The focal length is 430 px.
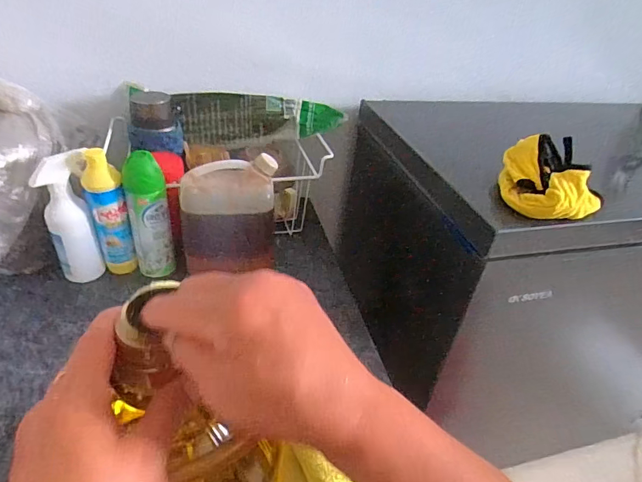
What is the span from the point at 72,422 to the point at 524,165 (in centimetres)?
65.3

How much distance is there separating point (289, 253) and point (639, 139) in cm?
133.8

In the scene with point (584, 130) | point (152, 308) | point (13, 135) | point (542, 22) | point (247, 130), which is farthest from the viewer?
point (584, 130)

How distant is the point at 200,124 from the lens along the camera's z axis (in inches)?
36.53

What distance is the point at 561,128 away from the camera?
1.27 metres

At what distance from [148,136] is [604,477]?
1596 millimetres

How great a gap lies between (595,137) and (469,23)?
0.56m

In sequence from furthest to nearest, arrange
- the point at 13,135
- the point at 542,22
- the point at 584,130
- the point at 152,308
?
1. the point at 584,130
2. the point at 542,22
3. the point at 13,135
4. the point at 152,308

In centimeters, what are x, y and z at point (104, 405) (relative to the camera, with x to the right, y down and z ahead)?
(-10.2, 7.7, 20.1)

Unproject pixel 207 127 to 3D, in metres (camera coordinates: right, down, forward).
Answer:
(-0.249, -0.249, 0.931)

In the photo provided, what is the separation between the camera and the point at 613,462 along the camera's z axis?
1.28 meters

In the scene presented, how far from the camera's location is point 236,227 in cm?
72.6

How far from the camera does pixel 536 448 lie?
4.961 ft

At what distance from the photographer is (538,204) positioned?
1.961 feet

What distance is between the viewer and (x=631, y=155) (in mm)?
1504

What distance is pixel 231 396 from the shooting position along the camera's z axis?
0.18 meters

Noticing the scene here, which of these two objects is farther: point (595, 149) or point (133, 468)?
point (595, 149)

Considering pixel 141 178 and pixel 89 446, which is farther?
pixel 141 178

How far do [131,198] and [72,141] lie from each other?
0.25 m

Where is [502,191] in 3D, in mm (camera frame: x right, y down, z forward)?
(274, -75, 643)

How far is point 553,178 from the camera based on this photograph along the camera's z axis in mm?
617

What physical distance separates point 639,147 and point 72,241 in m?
1.74

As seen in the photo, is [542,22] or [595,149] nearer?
[542,22]
